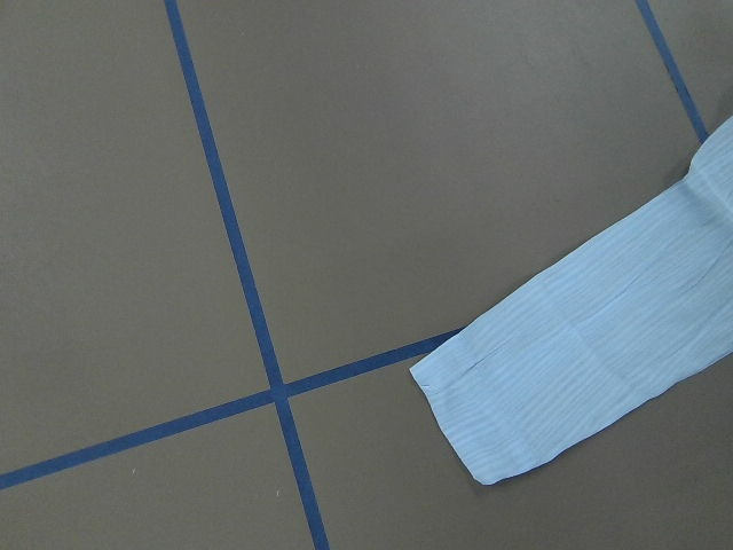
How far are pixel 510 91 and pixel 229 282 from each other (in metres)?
0.28

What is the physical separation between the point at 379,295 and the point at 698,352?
0.25 m

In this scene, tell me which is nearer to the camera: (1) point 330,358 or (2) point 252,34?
(1) point 330,358

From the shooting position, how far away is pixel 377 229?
42.1 centimetres

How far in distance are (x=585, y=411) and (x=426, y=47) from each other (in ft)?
1.06

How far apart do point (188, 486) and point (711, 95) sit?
1.739 ft

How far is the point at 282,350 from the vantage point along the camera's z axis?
15.75 inches

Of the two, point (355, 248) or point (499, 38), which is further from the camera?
point (499, 38)

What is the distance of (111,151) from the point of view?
423 mm

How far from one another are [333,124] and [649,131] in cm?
26.6

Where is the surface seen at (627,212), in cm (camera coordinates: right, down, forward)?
(21.2, -5.4, 43.4)

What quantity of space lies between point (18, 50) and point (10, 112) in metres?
0.06

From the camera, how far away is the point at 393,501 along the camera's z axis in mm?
384

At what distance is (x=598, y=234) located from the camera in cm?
42.8

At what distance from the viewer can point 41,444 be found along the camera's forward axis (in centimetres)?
38.0

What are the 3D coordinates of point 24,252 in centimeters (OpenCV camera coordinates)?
(-26.1, -1.9, 40.5)

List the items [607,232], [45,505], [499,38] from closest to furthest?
1. [45,505]
2. [607,232]
3. [499,38]

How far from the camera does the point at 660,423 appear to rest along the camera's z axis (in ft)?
1.32

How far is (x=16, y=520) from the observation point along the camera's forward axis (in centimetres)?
37.0

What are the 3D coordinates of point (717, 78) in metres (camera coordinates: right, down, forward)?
(0.306, -0.174, 0.462)

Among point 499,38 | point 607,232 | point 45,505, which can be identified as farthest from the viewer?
point 499,38

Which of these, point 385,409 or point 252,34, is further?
point 252,34

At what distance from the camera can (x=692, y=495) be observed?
393mm
